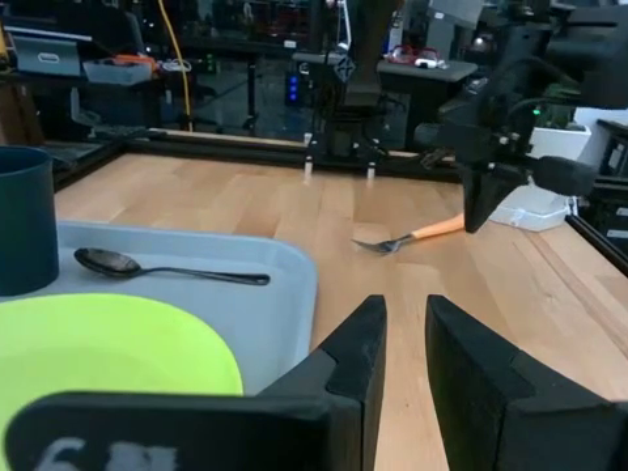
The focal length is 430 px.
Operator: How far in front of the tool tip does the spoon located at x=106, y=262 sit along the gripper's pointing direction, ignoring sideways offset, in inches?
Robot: 10.4 inches
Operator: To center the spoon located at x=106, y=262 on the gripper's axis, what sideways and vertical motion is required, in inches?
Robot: 10.0 inches left, 3.9 inches down
